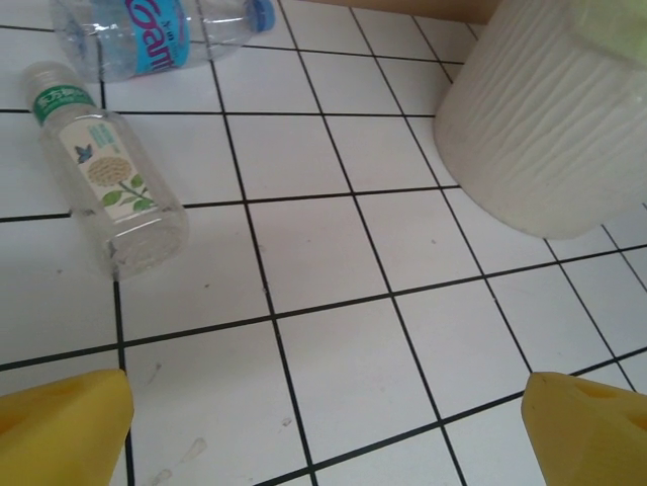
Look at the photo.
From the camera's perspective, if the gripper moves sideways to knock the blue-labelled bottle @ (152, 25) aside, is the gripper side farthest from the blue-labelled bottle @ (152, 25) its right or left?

Right.

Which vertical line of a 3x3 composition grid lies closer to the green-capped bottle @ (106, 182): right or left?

Left.

